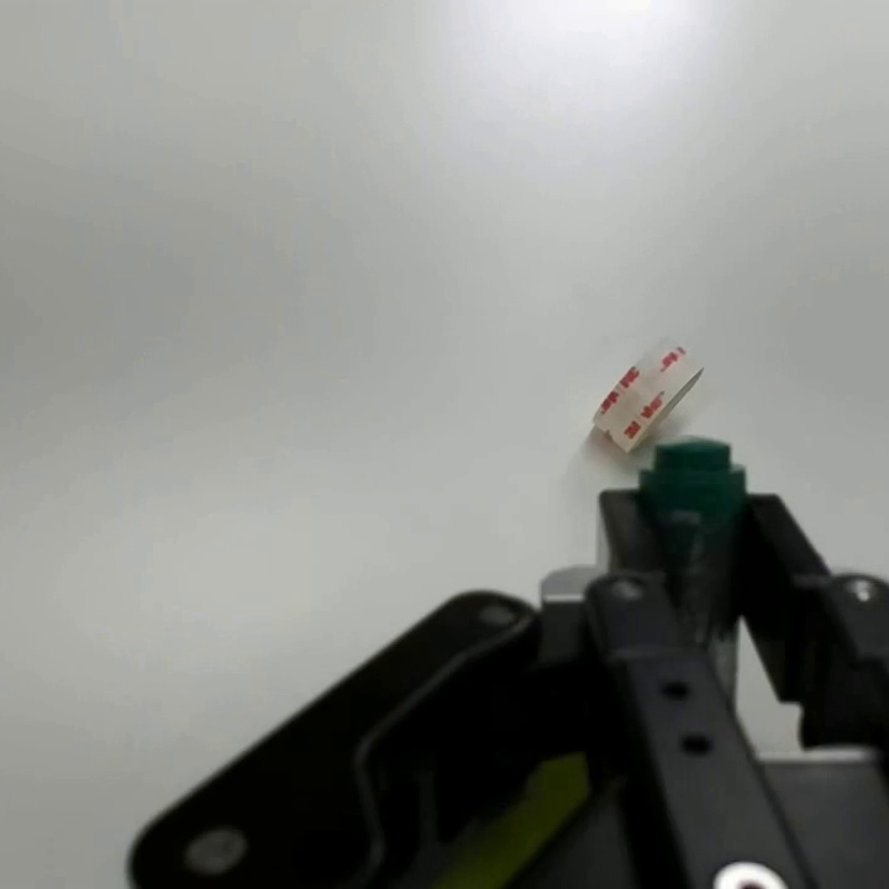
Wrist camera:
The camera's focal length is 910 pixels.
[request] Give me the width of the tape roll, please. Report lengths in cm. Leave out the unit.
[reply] 2.1
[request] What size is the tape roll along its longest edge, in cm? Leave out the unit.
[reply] 4.2
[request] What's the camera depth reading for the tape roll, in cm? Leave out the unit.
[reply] 32.2
